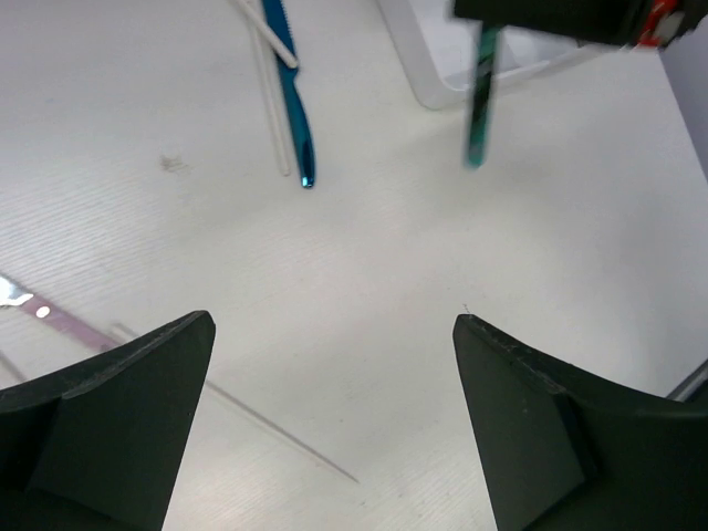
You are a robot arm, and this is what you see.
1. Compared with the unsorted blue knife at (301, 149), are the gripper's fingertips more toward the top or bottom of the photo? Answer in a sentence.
The gripper's fingertips are nearer the bottom of the photo than the unsorted blue knife at (301, 149).
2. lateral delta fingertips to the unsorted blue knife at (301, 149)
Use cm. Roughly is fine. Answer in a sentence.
The arm's lateral step to align the jaws with the unsorted blue knife at (301, 149) is 4 cm to the left.
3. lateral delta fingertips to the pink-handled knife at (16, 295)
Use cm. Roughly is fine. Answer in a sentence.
The arm's lateral step to align the jaws with the pink-handled knife at (16, 295) is 22 cm to the left.
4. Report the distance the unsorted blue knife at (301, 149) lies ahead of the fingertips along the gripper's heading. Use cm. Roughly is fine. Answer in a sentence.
The along-axis distance from the fingertips to the unsorted blue knife at (301, 149) works out to 23 cm.
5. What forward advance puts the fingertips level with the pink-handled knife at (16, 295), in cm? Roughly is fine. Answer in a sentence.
Projected onto the approach axis, the distance from the fingertips to the pink-handled knife at (16, 295) comes to 9 cm.
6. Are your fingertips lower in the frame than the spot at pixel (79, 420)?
No.
